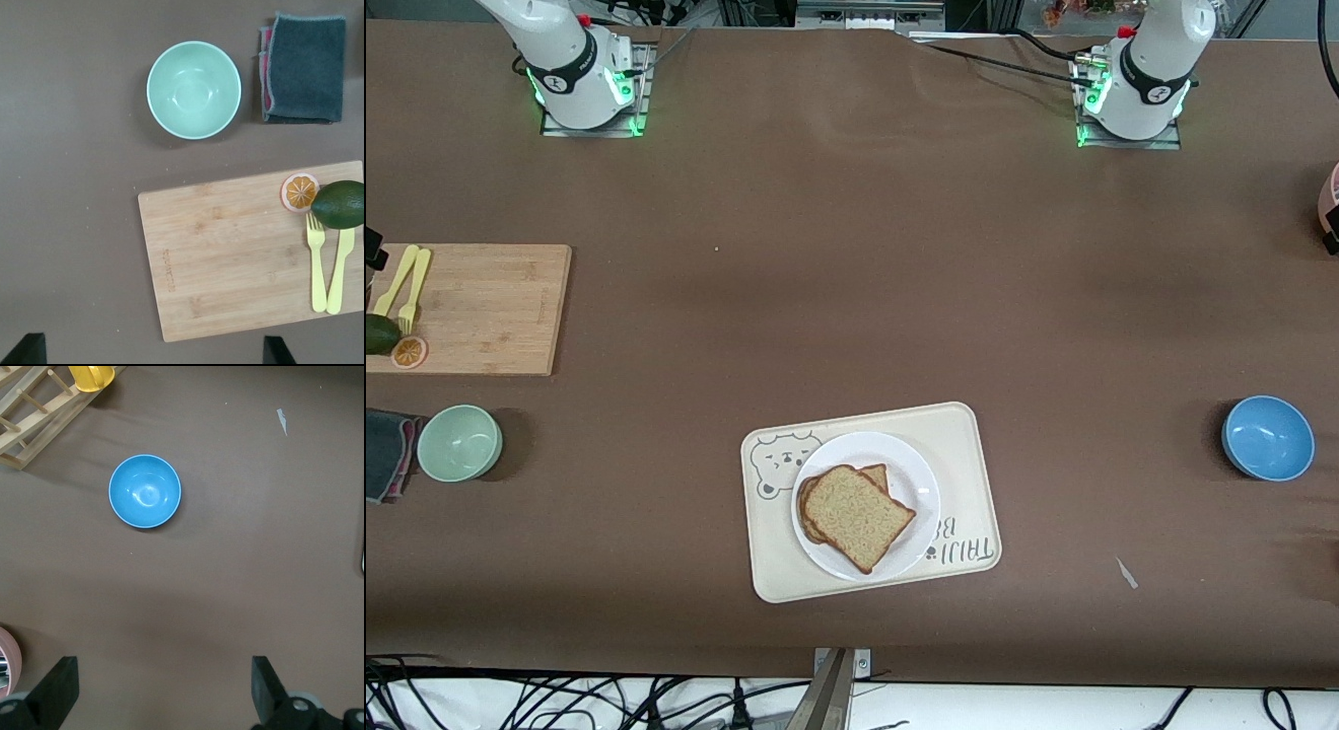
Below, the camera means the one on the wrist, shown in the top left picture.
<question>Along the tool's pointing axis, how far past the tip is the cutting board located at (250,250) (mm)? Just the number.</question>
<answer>384</answer>
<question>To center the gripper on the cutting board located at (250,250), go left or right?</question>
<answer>right</answer>
